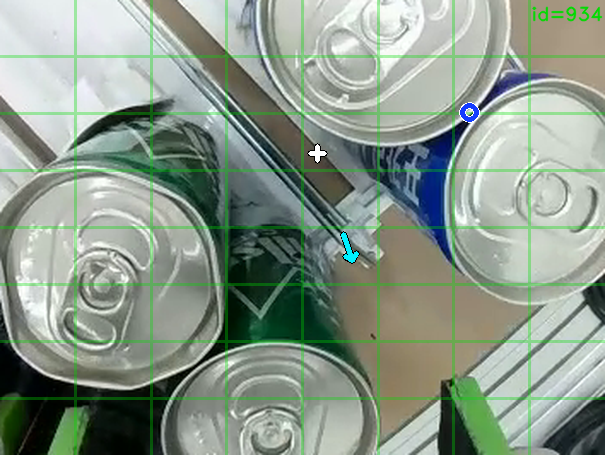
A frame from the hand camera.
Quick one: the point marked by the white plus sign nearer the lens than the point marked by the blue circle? no
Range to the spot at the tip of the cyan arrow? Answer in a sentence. It's about 28.1 cm away.
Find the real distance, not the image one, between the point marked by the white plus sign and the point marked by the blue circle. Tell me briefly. roughly 14.4 cm
